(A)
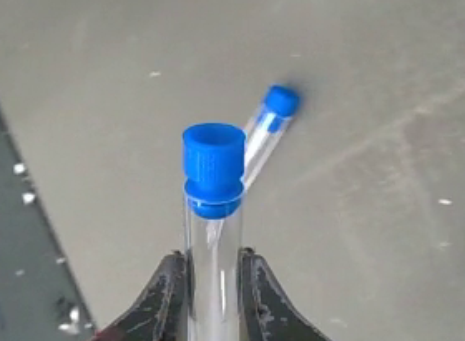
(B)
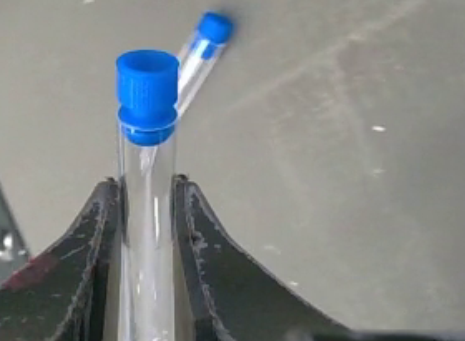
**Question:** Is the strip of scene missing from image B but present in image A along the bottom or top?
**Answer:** top

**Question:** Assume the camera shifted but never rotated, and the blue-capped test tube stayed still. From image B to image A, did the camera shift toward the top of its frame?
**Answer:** yes

